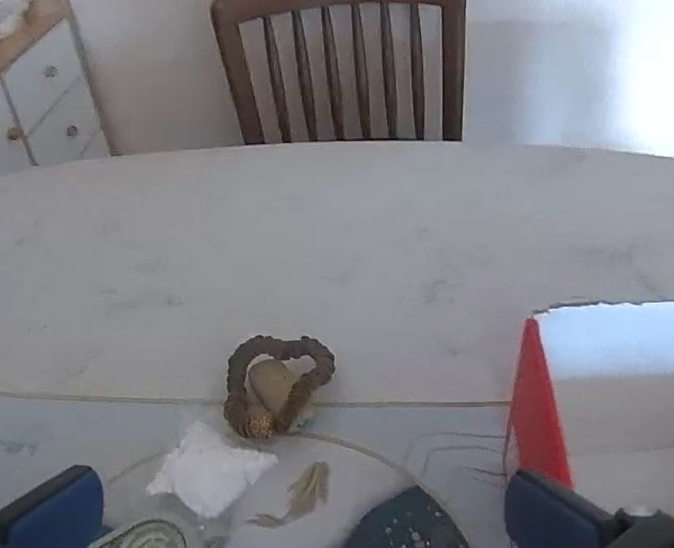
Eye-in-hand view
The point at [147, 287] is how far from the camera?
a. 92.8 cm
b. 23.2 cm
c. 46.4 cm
c

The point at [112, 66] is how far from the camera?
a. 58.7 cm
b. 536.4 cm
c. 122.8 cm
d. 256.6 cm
c

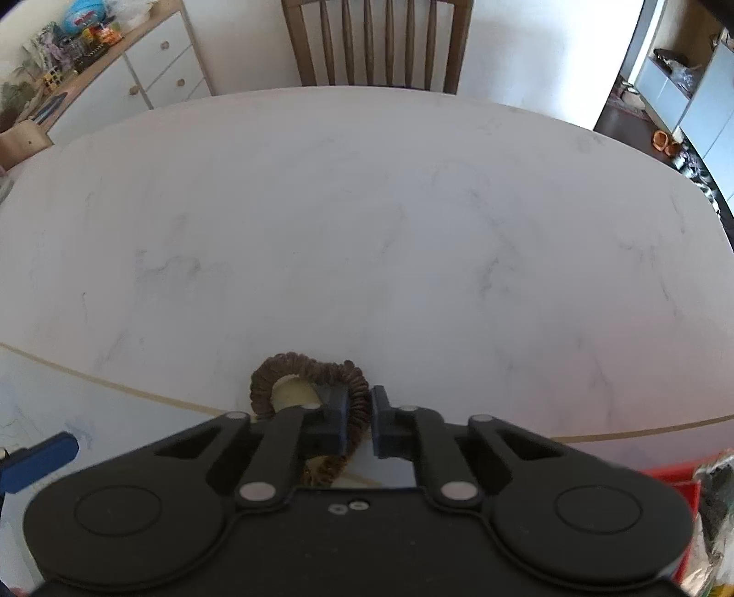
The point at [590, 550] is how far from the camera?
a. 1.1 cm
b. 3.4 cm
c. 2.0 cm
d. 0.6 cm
b

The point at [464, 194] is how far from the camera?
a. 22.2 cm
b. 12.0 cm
a

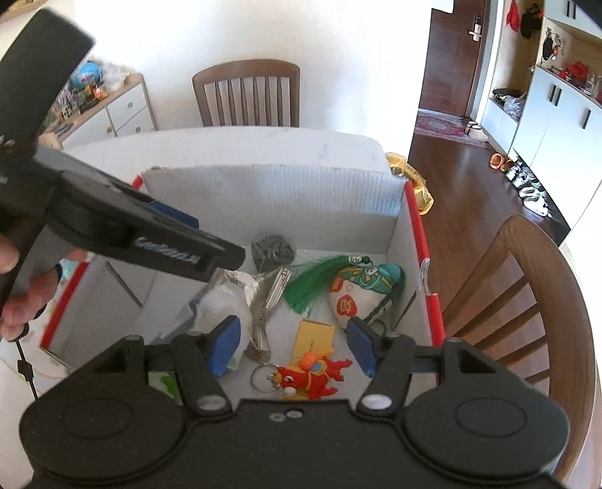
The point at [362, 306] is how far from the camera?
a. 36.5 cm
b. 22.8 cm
b

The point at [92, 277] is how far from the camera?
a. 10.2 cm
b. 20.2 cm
b

